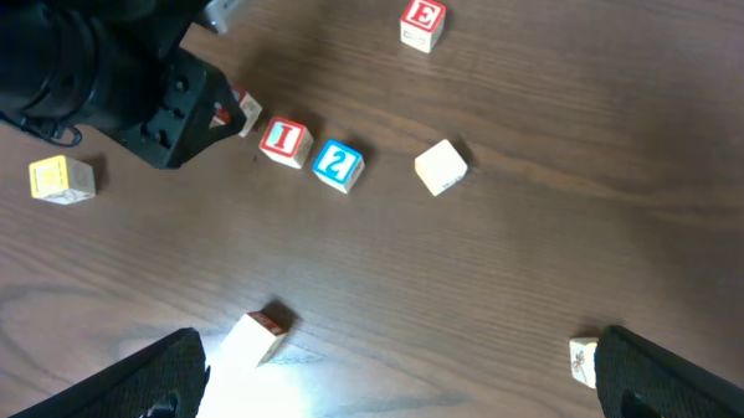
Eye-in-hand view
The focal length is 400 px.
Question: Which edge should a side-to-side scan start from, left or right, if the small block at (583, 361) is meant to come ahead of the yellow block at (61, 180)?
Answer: Right.

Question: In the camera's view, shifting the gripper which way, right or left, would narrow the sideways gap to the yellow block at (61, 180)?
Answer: Left.

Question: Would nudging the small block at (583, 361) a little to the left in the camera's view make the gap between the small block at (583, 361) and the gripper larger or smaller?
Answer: Smaller.

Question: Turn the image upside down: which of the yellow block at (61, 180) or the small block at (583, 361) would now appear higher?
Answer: The small block.

